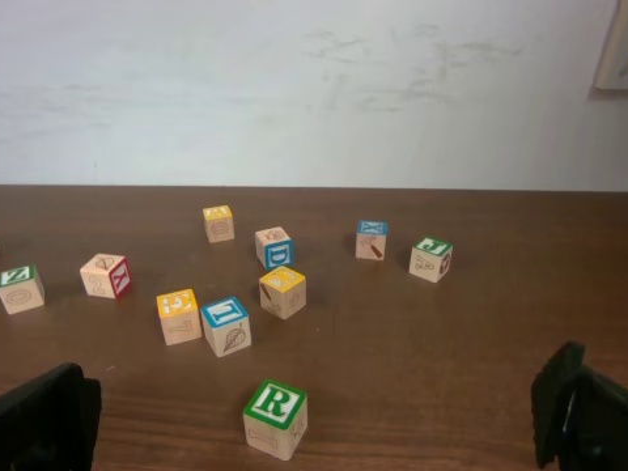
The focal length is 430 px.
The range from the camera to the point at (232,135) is 0.600 m.
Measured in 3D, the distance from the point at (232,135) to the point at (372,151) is 0.200 m.
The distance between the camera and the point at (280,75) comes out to 0.559 m.
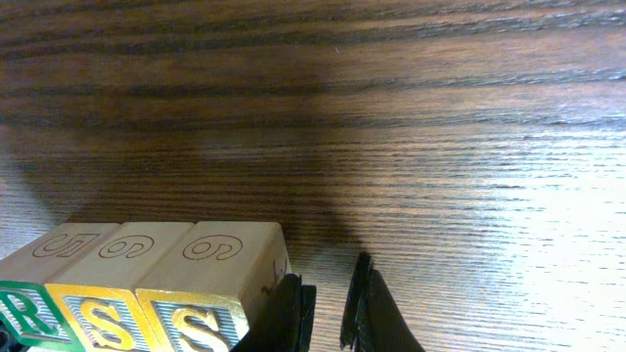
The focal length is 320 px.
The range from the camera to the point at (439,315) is 0.100 m.
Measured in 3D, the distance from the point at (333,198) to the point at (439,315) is 0.052 m.
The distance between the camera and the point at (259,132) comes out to 0.087 m.
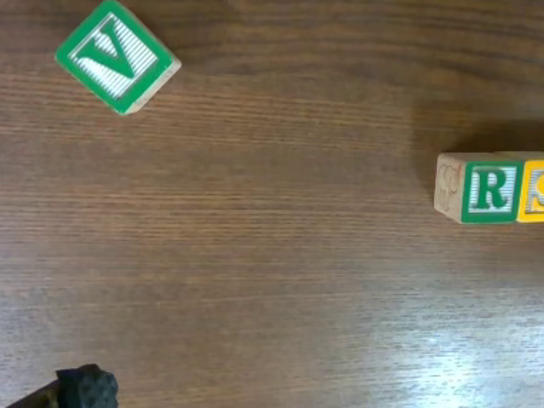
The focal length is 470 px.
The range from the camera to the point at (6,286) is 0.231 m.
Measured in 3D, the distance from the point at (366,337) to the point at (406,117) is 0.122 m.
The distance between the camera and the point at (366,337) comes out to 0.253 m.
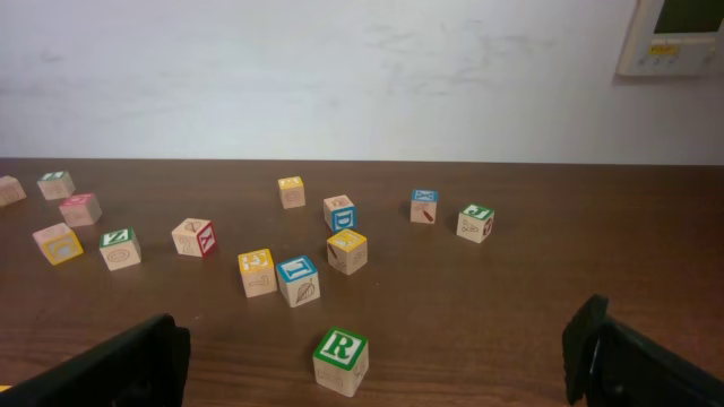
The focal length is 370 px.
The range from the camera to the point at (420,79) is 0.564 m.
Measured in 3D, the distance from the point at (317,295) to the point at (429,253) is 0.132 m.
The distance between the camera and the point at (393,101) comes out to 0.583 m.
